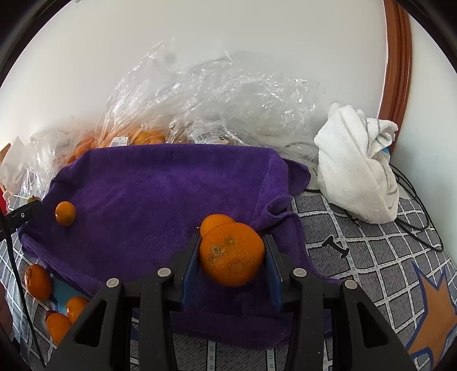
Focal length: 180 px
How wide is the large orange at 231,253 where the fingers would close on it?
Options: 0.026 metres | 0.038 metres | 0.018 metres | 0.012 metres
0.038 metres
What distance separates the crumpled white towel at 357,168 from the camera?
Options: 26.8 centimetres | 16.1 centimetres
16.1 centimetres
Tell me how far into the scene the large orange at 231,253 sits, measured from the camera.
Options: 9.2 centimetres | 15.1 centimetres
9.2 centimetres
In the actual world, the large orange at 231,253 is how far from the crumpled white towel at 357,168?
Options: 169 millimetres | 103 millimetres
169 millimetres
